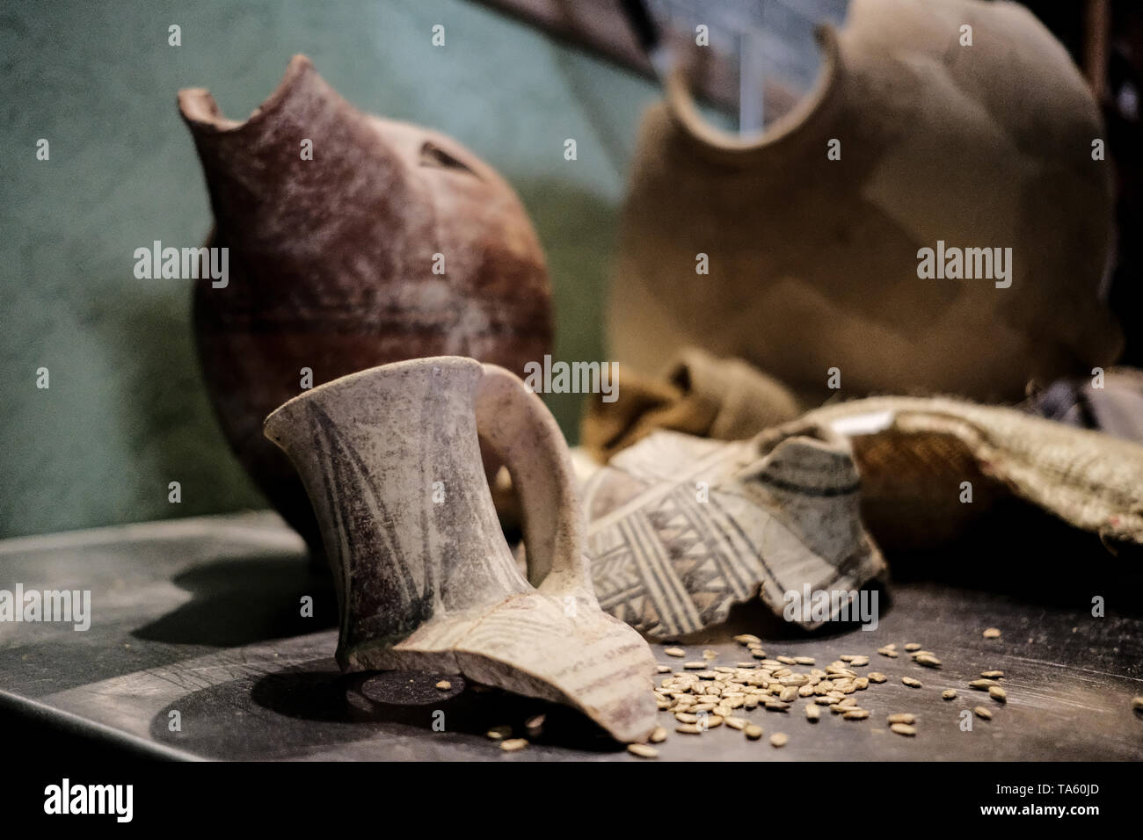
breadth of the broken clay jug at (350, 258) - 5.3 inches
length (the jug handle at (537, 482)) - 3.2 inches
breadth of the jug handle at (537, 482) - 0.8 inches
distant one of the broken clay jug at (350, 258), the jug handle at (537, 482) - The broken clay jug
